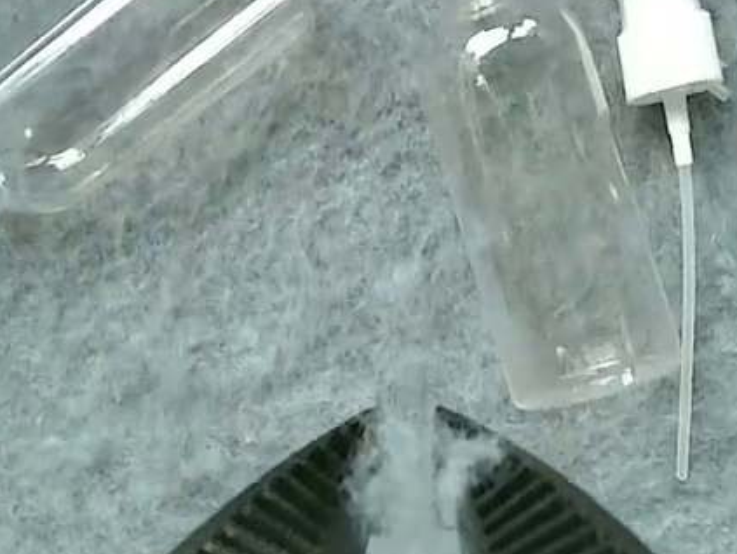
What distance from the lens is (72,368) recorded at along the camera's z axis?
234mm

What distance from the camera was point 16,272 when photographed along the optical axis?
0.783 ft

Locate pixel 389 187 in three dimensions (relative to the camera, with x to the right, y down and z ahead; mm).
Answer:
(6, -25, 217)

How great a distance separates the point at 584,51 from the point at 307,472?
0.14 metres

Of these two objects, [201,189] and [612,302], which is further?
[201,189]

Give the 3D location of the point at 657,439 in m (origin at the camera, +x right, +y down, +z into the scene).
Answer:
(0.076, 0.043, 0.201)

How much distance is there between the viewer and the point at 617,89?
0.672 feet

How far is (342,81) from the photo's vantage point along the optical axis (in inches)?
8.65

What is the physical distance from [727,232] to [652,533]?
81 mm

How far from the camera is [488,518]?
104mm

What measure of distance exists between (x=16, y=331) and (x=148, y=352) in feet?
0.14

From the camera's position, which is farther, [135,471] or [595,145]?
[135,471]

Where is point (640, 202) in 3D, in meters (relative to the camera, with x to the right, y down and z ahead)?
(0.071, -0.020, 0.203)

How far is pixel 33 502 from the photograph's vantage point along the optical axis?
23.7 centimetres

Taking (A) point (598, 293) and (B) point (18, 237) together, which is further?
(B) point (18, 237)

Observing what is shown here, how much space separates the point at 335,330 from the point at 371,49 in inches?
3.04

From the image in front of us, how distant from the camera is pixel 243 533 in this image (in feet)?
0.33

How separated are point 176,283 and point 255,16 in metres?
0.08

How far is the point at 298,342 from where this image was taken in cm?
22.1

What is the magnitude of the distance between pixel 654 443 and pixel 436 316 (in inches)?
2.64

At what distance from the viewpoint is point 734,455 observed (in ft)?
0.65
